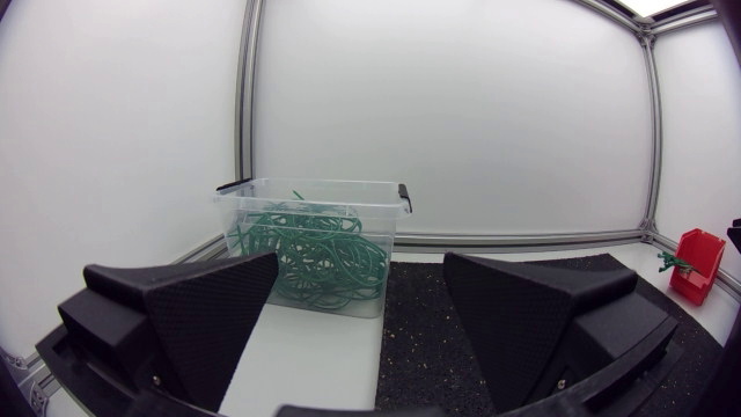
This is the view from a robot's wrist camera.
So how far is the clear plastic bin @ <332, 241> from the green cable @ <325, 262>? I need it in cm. around 3 centimetres
